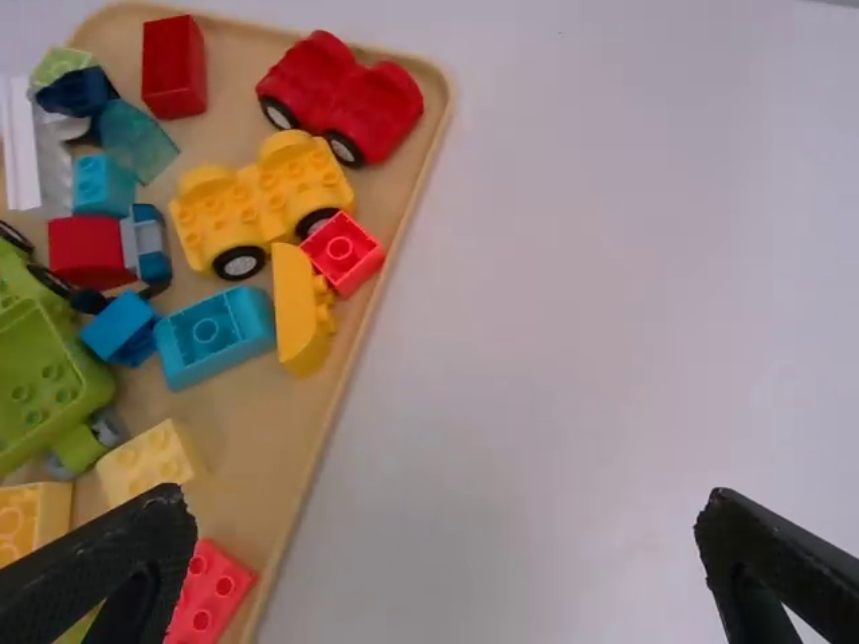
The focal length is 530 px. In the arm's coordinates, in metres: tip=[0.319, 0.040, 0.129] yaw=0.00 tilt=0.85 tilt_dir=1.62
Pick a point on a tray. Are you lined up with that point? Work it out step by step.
Tray: pixel (258, 423)
Going straight down, the gripper lands at: (463, 535)
Gap right in the image ≈ -0.104 m
Gap up in the image ≈ 0.054 m
Image right, in the arm's axes = (cos(yaw), sin(yaw)) = (cos(0.00), sin(0.00)) = (1.000, 0.000)
Image up, in the arm's axes = (-sin(yaw), cos(yaw)) = (0.000, 1.000)
Move = gap right * image right + gap up * image up = -0.104 * (1.000, 0.000) + 0.054 * (0.000, 1.000) = (-0.104, 0.054) m
Target = tip + move = (0.319, 0.040) + (-0.104, 0.054) = (0.215, 0.094) m
Length of the move = sqrt((-0.104)^2 + 0.054^2) = 0.117 m
Lined up (within 0.02 m)? 0.117 >= 0.02, so no
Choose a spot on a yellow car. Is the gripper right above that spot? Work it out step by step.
Yellow car: pixel (228, 213)
Going straight down, the gripper lands at: (463, 535)
Gap right in the image ≈ -0.123 m
Gap up in the image ≈ 0.163 m
Image right, in the arm's axes = (cos(yaw), sin(yaw)) = (cos(0.00), sin(0.00)) = (1.000, 0.000)
Image up, in the arm's axes = (-sin(yaw), cos(yaw)) = (0.000, 1.000)
Move = gap right * image right + gap up * image up = -0.123 * (1.000, 0.000) + 0.163 * (0.000, 1.000) = (-0.123, 0.163) m
Target = tip + move = (0.319, 0.040) + (-0.123, 0.163) = (0.196, 0.203) m
Length of the move = sqrt((-0.123)^2 + 0.163^2) = 0.204 m
Lined up (within 0.02 m)? 0.204 >= 0.02, so no
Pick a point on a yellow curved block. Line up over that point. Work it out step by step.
Yellow curved block: pixel (305, 322)
Going straight down, the gripper lands at: (463, 535)
Gap right in the image ≈ -0.073 m
Gap up in the image ≈ 0.095 m
Image right, in the arm's axes = (cos(yaw), sin(yaw)) = (cos(0.00), sin(0.00)) = (1.000, 0.000)
Image up, in the arm's axes = (-sin(yaw), cos(yaw)) = (0.000, 1.000)
Move = gap right * image right + gap up * image up = -0.073 * (1.000, 0.000) + 0.095 * (0.000, 1.000) = (-0.073, 0.095) m
Target = tip + move = (0.319, 0.040) + (-0.073, 0.095) = (0.246, 0.135) m
Length of the move = sqrt((-0.073)^2 + 0.095^2) = 0.120 m
Lined up before moving (within 0.02 m)? 0.120 >= 0.02, so no
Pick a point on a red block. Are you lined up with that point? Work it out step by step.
Red block: pixel (175, 52)
Going straight down, the gripper lands at: (463, 535)
Gap right in the image ≈ -0.174 m
Gap up in the image ≈ 0.282 m
Image right, in the arm's axes = (cos(yaw), sin(yaw)) = (cos(0.00), sin(0.00)) = (1.000, 0.000)
Image up, in the arm's axes = (-sin(yaw), cos(yaw)) = (0.000, 1.000)
Move = gap right * image right + gap up * image up = -0.174 * (1.000, 0.000) + 0.282 * (0.000, 1.000) = (-0.174, 0.282) m
Target = tip + move = (0.319, 0.040) + (-0.174, 0.282) = (0.145, 0.322) m
Length of the move = sqrt((-0.174)^2 + 0.282^2) = 0.331 m
Lined up (within 0.02 m)? 0.331 >= 0.02, so no
